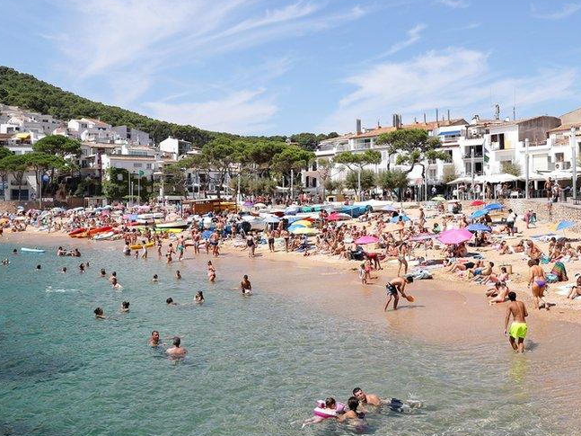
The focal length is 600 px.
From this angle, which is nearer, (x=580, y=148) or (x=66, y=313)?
(x=66, y=313)

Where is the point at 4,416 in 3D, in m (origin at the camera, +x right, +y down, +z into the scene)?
(-5.29, 3.68, 11.39)

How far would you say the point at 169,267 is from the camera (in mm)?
32058

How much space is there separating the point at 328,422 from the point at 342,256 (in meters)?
20.9

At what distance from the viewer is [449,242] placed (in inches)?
931

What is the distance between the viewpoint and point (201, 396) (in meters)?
12.0

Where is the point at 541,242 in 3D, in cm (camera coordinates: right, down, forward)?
(1120, 108, 2626)

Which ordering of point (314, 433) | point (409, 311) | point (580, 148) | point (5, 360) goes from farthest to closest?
point (580, 148)
point (409, 311)
point (5, 360)
point (314, 433)

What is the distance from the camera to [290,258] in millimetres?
32937

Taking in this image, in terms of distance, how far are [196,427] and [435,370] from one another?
5.08 m

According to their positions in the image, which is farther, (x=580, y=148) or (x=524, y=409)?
(x=580, y=148)

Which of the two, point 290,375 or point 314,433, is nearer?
point 314,433

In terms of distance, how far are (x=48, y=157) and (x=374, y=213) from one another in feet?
150

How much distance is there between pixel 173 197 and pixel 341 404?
220 ft

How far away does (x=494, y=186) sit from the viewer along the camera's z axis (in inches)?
2004

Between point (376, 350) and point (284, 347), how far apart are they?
2338 millimetres

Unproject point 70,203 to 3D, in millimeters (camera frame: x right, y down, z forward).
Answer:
(-26612, -1739, 74118)

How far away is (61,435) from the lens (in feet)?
34.4

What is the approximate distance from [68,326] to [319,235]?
742 inches

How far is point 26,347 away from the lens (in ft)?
54.1

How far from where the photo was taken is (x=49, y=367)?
14506 mm

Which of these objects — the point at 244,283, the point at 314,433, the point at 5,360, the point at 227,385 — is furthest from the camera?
the point at 244,283

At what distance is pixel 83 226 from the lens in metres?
55.5
